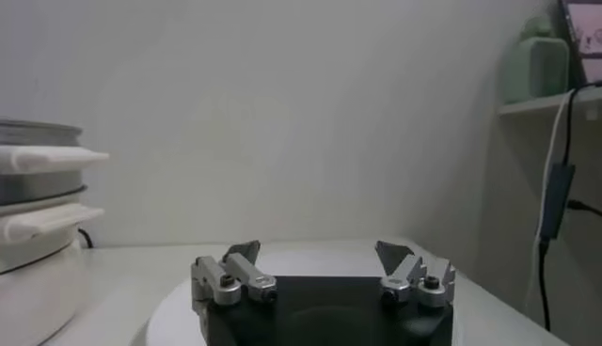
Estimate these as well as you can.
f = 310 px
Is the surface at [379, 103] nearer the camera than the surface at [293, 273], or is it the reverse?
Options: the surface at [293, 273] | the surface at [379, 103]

the surface at [293, 273]

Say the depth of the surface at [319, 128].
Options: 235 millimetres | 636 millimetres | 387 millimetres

636 millimetres

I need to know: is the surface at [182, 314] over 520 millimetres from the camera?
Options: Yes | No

No

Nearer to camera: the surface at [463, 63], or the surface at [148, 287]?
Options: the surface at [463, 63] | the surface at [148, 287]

the surface at [148, 287]

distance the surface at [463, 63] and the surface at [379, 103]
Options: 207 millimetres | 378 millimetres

207 millimetres

